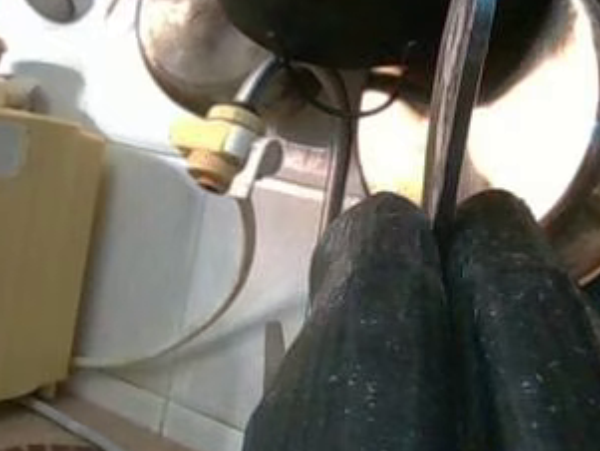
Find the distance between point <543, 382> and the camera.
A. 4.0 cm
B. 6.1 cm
B. 6.1 cm

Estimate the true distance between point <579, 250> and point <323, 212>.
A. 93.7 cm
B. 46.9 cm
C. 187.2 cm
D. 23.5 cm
D. 23.5 cm

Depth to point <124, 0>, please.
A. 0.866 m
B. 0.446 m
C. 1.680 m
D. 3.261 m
A. 0.866 m

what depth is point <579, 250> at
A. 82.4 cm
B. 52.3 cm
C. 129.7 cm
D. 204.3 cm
B. 52.3 cm

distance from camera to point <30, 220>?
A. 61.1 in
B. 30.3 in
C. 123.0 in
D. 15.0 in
B. 30.3 in

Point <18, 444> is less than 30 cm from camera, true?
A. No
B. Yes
A. No

